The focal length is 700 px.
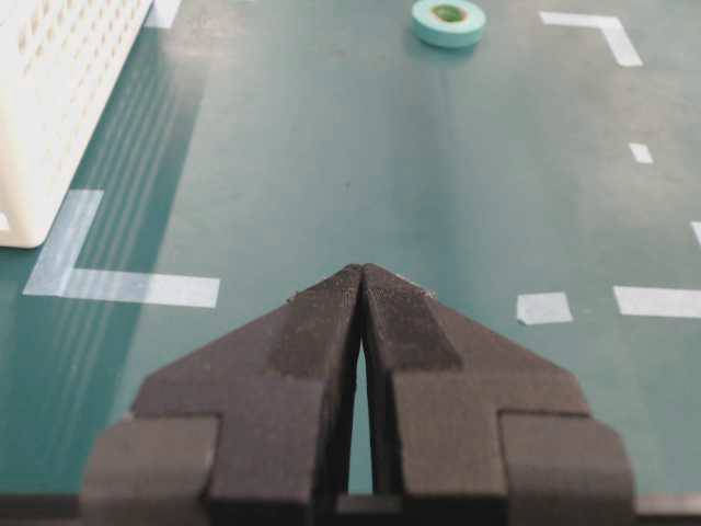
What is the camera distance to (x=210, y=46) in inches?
18.29

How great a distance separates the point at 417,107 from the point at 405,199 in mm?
87

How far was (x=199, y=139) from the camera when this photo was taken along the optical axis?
39.7cm

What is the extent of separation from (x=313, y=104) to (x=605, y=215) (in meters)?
0.182

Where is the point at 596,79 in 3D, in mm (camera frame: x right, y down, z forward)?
(176, -122, 475)

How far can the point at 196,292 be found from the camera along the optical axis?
1.053ft

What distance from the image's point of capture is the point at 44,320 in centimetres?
30.3

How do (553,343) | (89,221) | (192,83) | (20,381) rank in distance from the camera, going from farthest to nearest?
(192,83)
(89,221)
(553,343)
(20,381)

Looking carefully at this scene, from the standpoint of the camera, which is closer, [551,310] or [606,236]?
[551,310]

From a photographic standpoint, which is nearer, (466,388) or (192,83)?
(466,388)

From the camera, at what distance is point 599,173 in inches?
15.90

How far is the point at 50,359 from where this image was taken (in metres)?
0.290

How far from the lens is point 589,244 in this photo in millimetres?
362

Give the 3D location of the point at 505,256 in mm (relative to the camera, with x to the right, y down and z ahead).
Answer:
(84, -1, 352)

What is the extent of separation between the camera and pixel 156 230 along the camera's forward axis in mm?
345

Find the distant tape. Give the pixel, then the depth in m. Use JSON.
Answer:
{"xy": [467, 27], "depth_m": 0.486}

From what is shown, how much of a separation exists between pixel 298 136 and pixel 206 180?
6.4 centimetres
